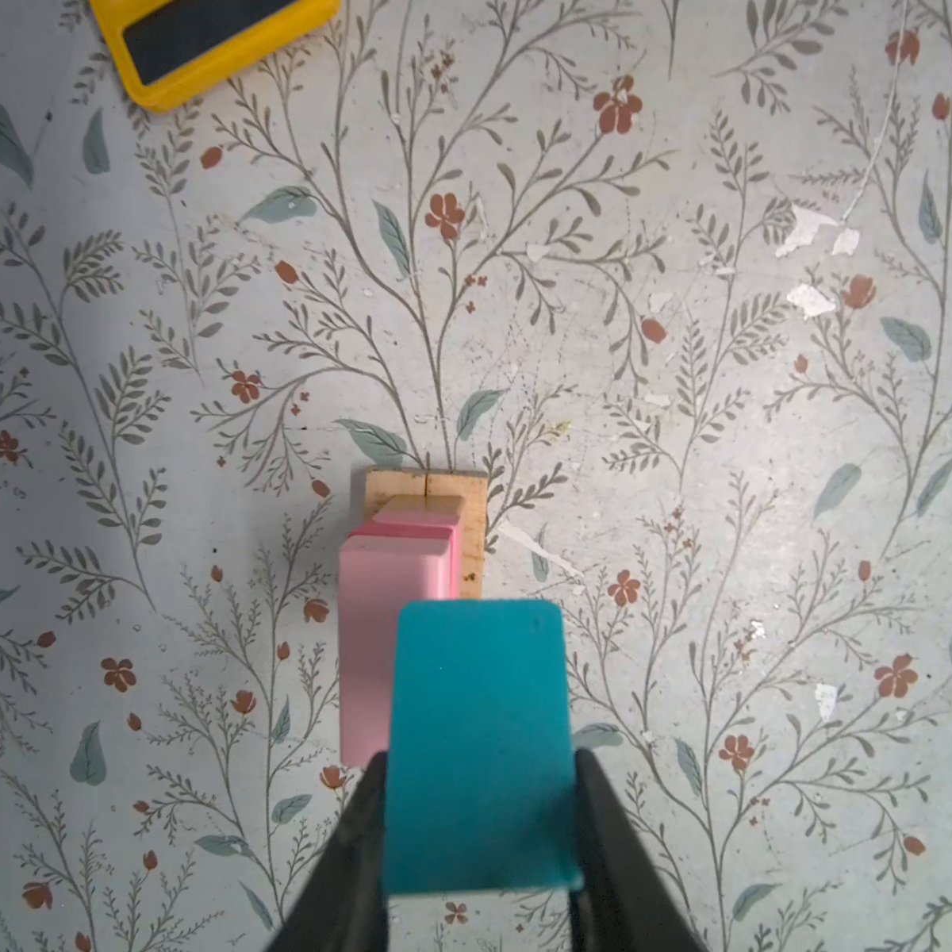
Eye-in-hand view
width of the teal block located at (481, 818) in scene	2.9 centimeters.
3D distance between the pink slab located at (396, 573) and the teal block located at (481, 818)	7.1 centimeters.
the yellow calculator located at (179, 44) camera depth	19.4 centimeters.
